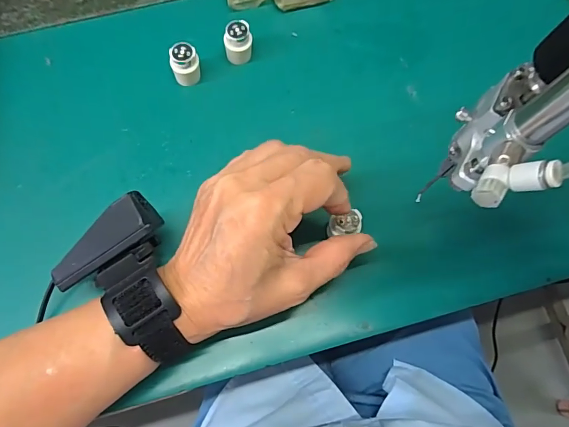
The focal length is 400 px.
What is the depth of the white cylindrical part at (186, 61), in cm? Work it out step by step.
Edges: (184, 41), (184, 86)
True size ≈ 3.4 cm
Size in the image = 86 − 41 = 45 px
Distance from the camera = focal length × true size / size in the image = 400 × 3.4 / 45 = 30.2 cm
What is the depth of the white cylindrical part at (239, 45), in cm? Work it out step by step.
Edges: (238, 19), (238, 65)
True size ≈ 3.5 cm
Size in the image = 65 − 19 = 46 px
Distance from the camera = focal length × true size / size in the image = 400 × 3.5 / 46 = 30.4 cm
